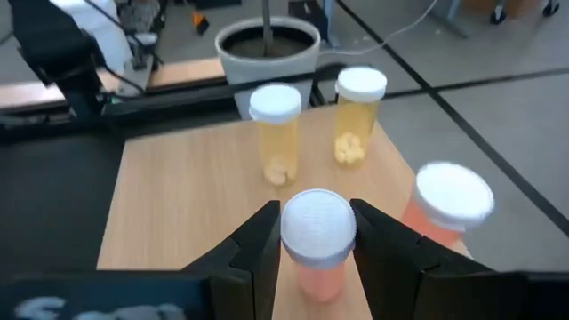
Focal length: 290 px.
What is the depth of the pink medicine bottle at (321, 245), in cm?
9.2
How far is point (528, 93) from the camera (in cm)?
190.6
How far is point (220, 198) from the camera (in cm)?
18.2
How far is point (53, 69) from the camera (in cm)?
38.9
